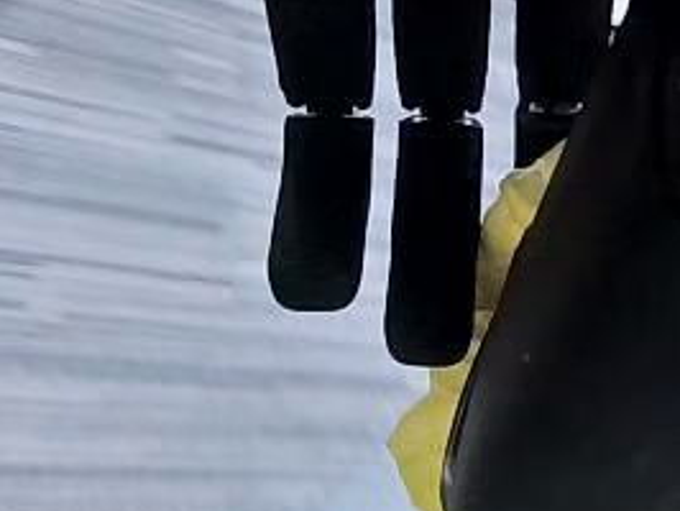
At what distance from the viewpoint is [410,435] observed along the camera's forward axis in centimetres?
14.2

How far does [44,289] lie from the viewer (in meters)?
1.094

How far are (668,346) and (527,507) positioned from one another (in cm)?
2.6

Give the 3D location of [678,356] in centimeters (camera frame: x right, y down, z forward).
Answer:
(2.5, 0.8, 5.4)

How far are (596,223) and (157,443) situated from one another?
959 mm

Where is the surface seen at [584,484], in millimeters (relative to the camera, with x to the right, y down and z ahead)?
(21, 20, 66)

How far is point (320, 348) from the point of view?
3.735 ft

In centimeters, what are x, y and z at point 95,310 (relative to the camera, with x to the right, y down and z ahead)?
(-29.5, 6.4, 109.4)

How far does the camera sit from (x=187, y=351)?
1076 mm

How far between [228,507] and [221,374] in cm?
18.4

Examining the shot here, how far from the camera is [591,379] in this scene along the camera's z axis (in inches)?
2.36

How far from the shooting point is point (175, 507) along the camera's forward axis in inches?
36.09

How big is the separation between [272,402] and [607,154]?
1.016 meters

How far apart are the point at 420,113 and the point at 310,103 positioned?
0.78 inches

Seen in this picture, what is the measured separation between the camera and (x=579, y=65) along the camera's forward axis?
0.430ft

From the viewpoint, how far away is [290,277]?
0.475ft

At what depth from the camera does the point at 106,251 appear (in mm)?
1178

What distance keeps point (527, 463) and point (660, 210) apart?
0.096 feet
